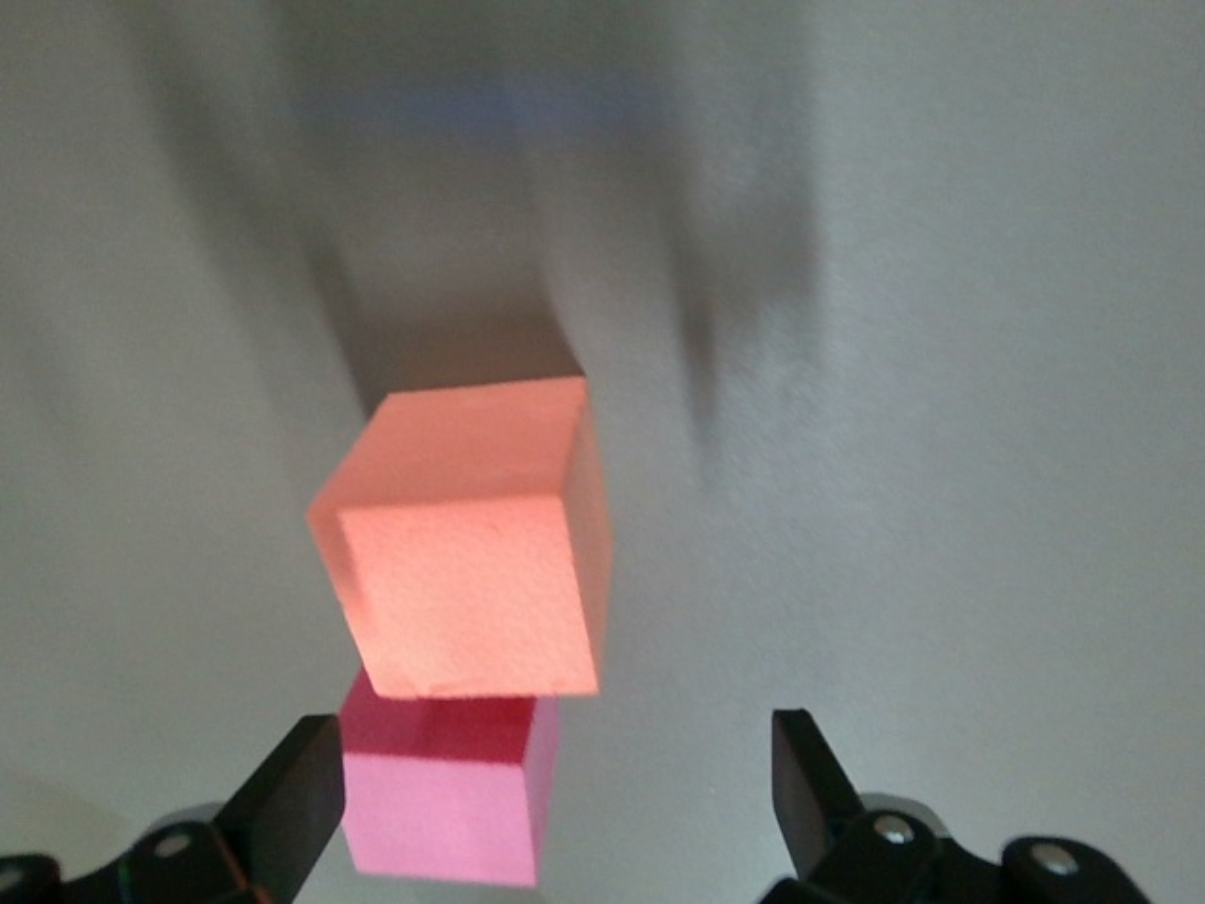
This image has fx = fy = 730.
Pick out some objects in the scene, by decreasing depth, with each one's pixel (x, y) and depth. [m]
1. pink cube: [454, 790], 0.208 m
2. orange cube: [464, 539], 0.161 m

